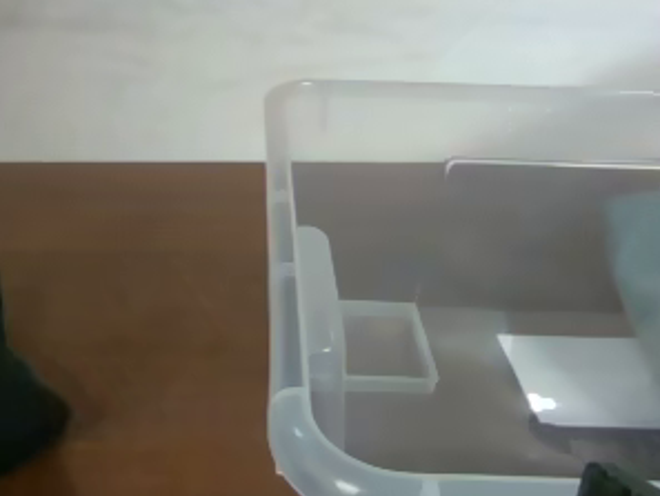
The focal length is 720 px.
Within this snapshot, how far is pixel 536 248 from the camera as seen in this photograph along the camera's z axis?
16.96 inches

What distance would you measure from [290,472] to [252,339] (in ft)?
0.845

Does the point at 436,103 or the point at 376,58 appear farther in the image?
the point at 376,58

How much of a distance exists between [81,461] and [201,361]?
0.090 meters

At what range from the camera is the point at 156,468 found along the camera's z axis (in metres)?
0.317

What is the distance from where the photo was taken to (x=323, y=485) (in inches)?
5.81

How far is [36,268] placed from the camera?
45.2cm

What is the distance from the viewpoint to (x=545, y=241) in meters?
0.429

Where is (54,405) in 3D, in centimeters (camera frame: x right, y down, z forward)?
(-12.6, 7.3, 31.7)

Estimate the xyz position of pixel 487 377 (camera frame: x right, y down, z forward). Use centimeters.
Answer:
(8.1, 6.8, 39.4)

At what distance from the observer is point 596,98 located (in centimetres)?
36.9

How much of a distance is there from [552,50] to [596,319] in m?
0.269

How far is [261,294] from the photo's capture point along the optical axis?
1.469ft

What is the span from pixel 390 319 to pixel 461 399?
0.233 ft

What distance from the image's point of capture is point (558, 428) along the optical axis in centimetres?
36.4

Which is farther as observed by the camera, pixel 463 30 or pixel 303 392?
pixel 463 30

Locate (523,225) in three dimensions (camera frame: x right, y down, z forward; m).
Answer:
(0.106, -0.012, 0.420)

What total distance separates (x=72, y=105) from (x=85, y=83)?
23 millimetres

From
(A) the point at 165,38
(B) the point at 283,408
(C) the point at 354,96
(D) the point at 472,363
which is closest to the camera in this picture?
(B) the point at 283,408

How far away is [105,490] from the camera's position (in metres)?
0.304

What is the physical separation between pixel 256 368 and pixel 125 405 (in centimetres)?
7.3

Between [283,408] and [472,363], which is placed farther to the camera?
[472,363]

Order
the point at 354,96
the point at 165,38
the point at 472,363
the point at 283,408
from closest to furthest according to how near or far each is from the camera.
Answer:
the point at 283,408 < the point at 354,96 < the point at 472,363 < the point at 165,38
